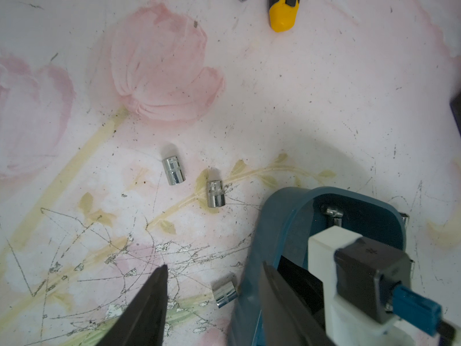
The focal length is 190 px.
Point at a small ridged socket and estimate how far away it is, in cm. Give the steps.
Pixel: (173, 171)
Opposite edges: (168, 157), (177, 183)
Size in pixels = √((177 - 168)² + (183 - 157)²) = 28 px
Physical size ≈ 2.6 cm
Distance = focal length · physical size / size in pixels = 190 · 2.6 / 28 = 17.6 cm
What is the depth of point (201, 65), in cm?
20.5
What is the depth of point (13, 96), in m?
0.166
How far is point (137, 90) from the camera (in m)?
0.191
